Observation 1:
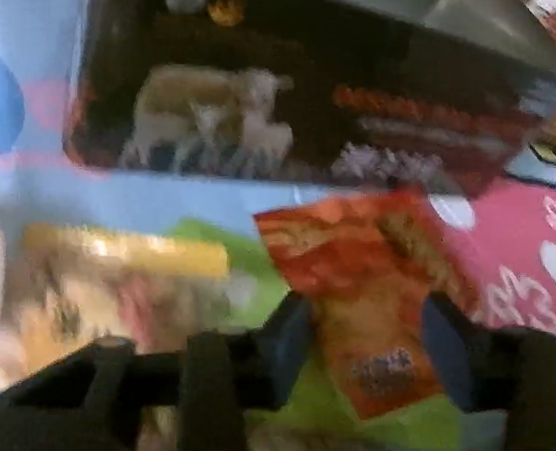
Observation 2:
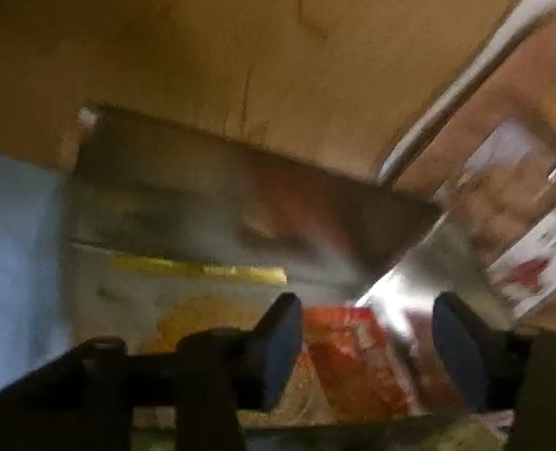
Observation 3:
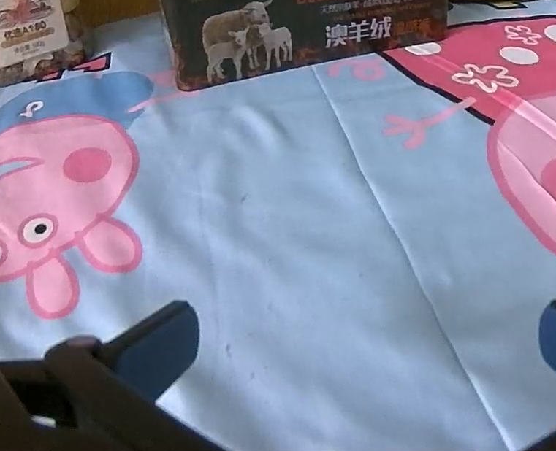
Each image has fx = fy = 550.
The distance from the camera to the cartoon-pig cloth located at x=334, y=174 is 264 millimeters.
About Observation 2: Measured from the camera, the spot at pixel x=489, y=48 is 297 millimeters away.
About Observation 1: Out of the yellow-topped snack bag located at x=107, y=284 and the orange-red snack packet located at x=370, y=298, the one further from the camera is the orange-red snack packet.
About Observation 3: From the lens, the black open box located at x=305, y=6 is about 315 millimeters away.
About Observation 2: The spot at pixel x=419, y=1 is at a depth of 272 millimeters.
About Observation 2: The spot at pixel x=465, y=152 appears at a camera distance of 337 millimeters.
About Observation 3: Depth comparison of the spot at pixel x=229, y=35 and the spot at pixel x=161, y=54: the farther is the spot at pixel x=161, y=54.
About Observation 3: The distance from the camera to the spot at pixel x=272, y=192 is 259 millimeters.
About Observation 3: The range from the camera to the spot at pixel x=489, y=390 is 180 millimeters.
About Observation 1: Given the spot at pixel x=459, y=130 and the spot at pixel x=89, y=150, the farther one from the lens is the spot at pixel x=459, y=130.
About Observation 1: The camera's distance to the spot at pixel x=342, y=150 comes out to 197 millimeters.
